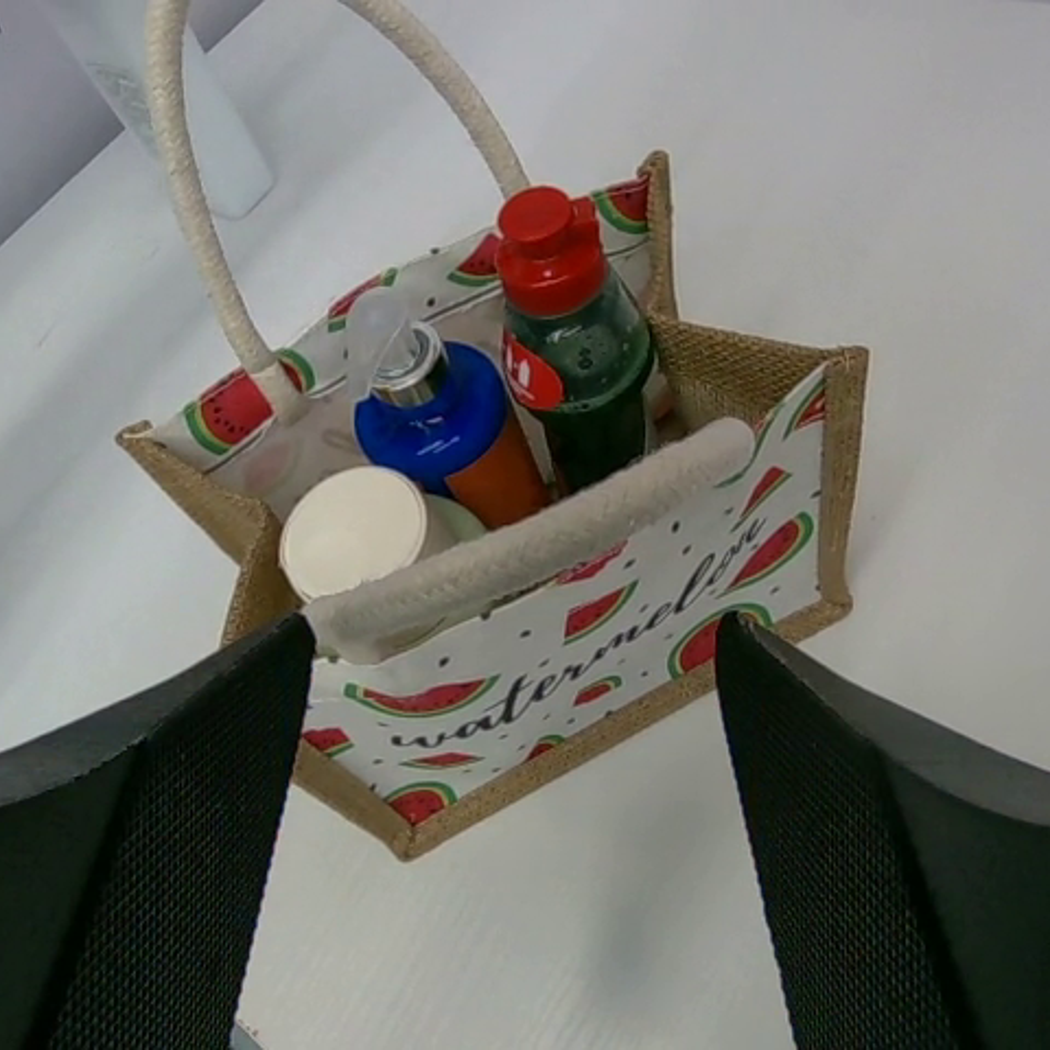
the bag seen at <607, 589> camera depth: 9.9 in
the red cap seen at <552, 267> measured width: 1.2 in
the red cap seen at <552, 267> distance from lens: 9.3 in
